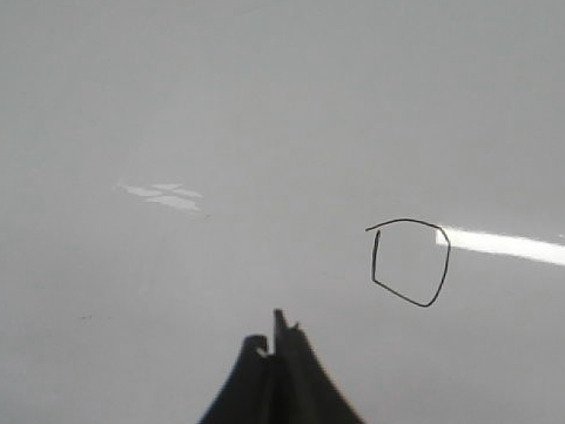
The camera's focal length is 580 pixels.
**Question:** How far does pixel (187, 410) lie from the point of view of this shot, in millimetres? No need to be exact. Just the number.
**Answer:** 457

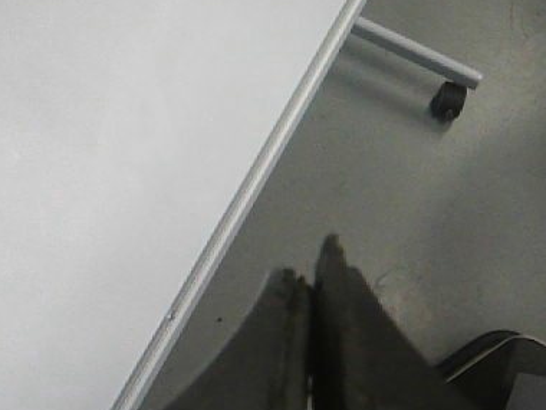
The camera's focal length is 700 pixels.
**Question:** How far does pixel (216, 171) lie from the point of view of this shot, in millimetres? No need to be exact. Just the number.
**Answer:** 399

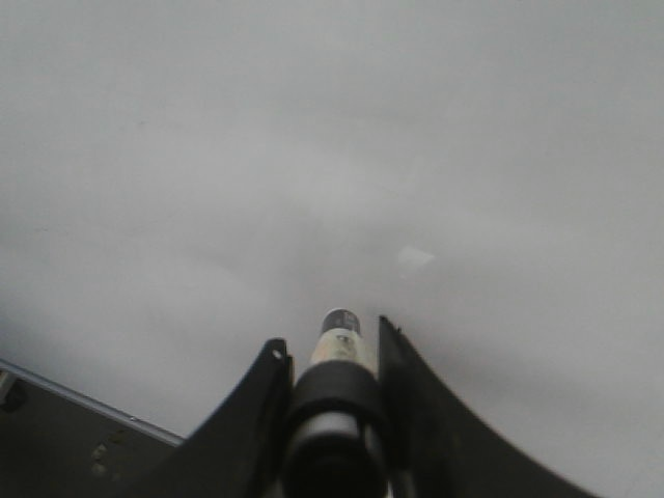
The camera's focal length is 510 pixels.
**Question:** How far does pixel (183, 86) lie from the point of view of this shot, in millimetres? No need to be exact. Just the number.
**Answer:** 254

